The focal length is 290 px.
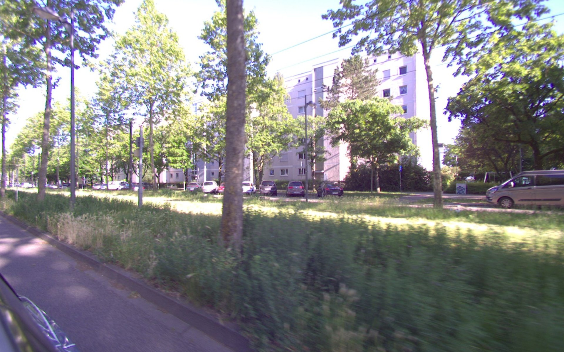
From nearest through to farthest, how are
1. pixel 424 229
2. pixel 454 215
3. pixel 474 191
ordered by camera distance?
pixel 424 229
pixel 454 215
pixel 474 191

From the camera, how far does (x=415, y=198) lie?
2504 cm

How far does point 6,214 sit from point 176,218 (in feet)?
29.6

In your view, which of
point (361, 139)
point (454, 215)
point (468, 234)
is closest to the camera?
point (468, 234)

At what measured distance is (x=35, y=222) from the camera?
9.17 m

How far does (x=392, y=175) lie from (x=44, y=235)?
3210 centimetres

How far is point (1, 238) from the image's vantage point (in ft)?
26.1

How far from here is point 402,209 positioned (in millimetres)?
12593

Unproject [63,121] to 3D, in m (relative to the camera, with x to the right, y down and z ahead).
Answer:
(-33.64, -8.19, 45.91)

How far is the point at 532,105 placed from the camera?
1862cm

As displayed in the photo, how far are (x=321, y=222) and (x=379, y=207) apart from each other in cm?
467

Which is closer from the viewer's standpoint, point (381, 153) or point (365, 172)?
point (381, 153)

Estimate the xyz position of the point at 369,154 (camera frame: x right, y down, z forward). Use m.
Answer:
(7.84, -1.71, 24.87)

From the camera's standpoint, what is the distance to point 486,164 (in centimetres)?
2897

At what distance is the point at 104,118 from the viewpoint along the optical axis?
3739 centimetres

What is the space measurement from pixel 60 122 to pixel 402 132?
166 ft

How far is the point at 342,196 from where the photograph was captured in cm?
1623

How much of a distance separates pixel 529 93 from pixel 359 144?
14099 mm

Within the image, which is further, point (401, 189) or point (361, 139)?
point (401, 189)

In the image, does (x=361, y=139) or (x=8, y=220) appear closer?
(x=8, y=220)

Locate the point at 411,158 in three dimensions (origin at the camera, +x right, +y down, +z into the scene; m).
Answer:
(15.24, -1.77, 33.24)

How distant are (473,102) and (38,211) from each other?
21.5m

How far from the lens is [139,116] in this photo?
32.0 m
